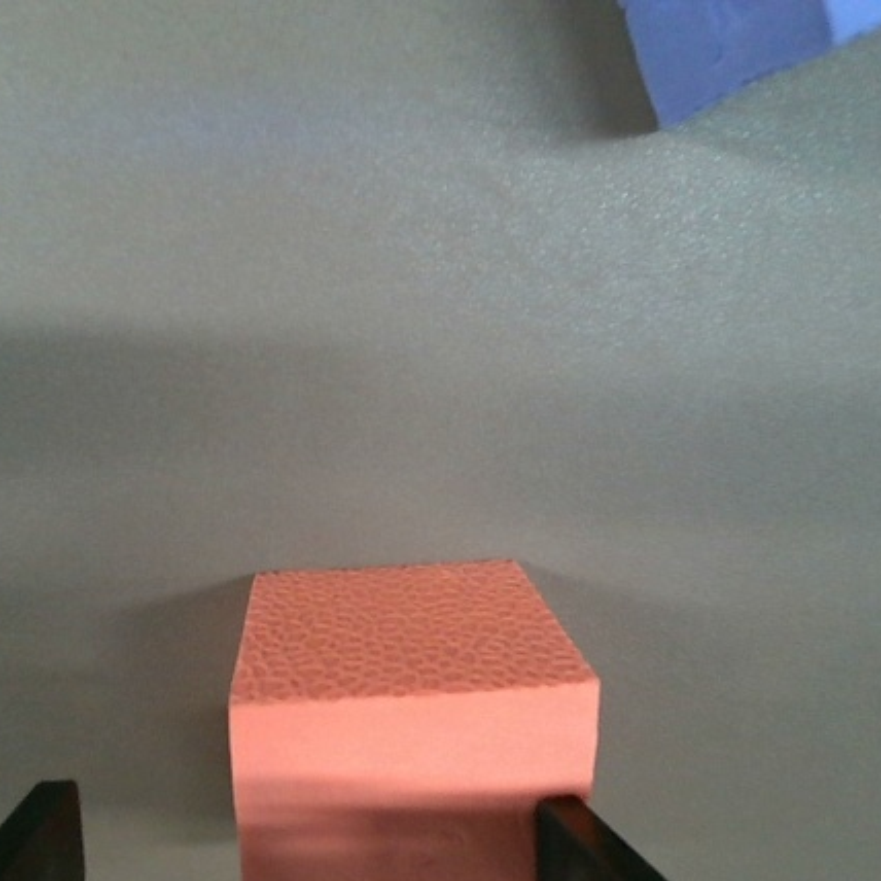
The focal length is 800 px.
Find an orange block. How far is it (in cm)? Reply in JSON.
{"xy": [412, 700], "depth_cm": 12.8}
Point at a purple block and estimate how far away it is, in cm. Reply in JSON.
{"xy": [700, 50], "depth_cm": 13.6}
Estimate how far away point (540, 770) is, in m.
0.133
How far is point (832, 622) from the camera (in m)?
0.190
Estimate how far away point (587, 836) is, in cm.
12.4
